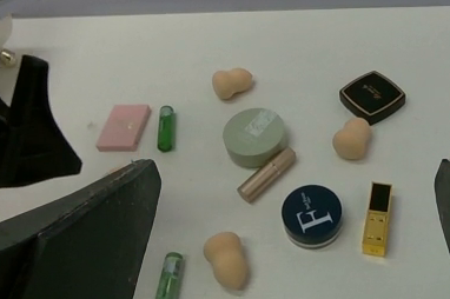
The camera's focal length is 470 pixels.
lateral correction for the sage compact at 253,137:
left
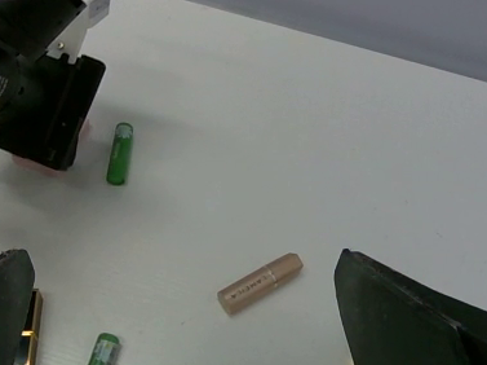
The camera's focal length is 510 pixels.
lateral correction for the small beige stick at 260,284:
right
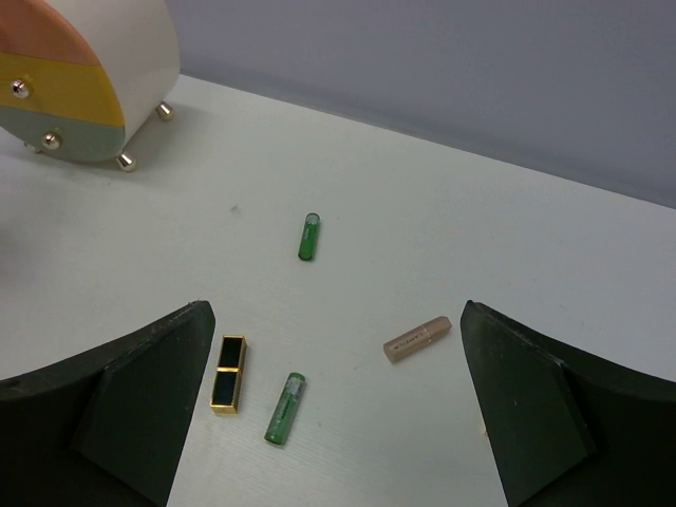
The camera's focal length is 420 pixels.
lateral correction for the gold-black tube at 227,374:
left
